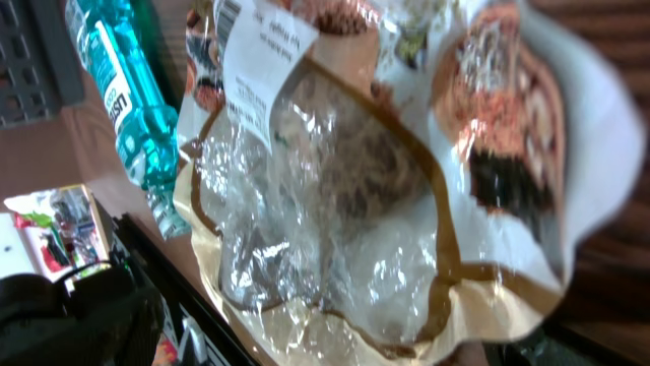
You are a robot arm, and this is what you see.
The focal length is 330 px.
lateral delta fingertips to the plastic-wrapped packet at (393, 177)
right: 0.7 inches

